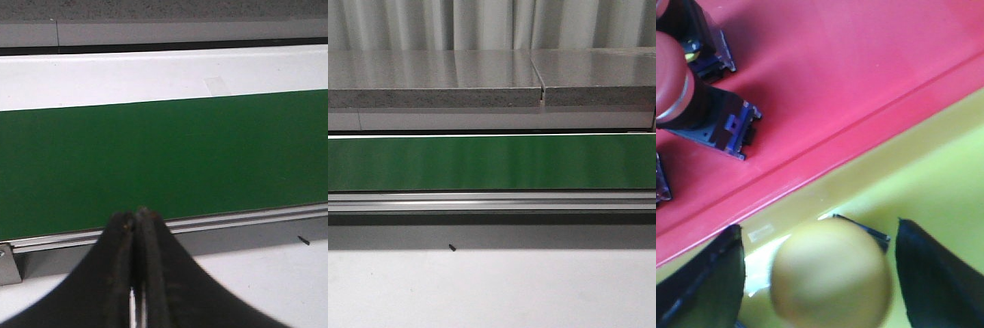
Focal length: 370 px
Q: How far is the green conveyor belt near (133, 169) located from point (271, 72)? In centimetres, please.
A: Approx. 34.9 cm.
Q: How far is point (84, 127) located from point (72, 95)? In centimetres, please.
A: Approx. 15.0 cm.
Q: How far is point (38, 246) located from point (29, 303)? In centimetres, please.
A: Approx. 6.0 cm.
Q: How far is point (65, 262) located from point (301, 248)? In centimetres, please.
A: Approx. 23.5 cm.
